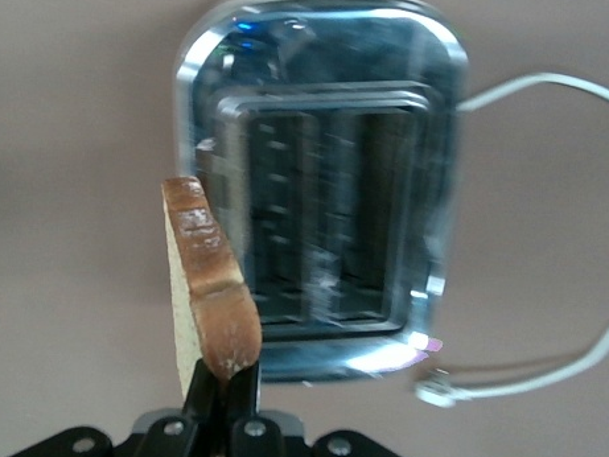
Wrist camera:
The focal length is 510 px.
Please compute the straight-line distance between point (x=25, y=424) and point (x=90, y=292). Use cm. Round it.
21 cm.

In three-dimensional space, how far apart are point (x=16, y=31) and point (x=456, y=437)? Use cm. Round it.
66 cm.

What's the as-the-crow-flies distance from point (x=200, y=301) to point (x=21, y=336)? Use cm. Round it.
47 cm.

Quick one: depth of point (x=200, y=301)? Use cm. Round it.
15 cm.

